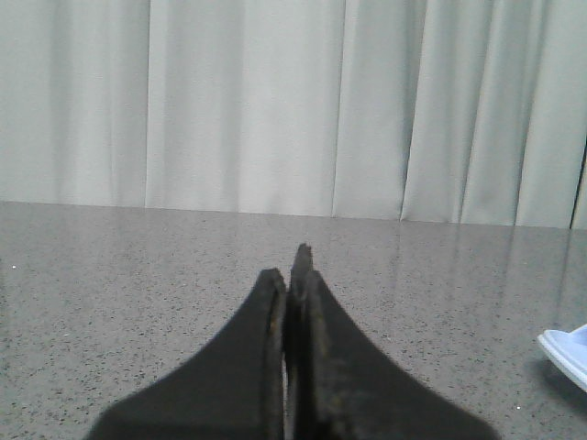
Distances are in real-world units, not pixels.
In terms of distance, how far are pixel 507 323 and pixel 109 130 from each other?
0.637 metres

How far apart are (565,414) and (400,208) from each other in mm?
502

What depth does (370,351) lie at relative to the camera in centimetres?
8.2

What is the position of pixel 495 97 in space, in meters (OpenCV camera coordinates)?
(0.326, -0.165, 0.733)

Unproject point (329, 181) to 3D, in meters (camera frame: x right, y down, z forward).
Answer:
(0.060, -0.031, 0.762)

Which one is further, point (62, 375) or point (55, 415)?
point (62, 375)

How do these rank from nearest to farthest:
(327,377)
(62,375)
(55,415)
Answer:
(327,377) → (55,415) → (62,375)

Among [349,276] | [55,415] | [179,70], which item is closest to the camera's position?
[55,415]

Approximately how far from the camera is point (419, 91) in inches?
28.16

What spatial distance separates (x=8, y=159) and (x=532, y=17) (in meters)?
0.879

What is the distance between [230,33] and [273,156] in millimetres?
204

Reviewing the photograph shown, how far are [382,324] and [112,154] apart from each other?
549mm

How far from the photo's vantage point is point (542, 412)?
288mm

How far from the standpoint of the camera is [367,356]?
8.0cm

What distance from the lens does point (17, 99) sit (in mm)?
728

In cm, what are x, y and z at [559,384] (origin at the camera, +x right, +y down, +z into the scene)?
(18.7, 13.0, 31.9)

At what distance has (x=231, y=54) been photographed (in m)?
0.718

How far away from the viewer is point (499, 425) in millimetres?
275

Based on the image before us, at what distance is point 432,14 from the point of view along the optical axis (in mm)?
688

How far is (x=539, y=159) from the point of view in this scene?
755mm

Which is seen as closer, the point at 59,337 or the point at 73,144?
the point at 59,337

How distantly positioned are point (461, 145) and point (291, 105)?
0.950ft

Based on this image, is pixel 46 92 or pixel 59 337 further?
pixel 46 92
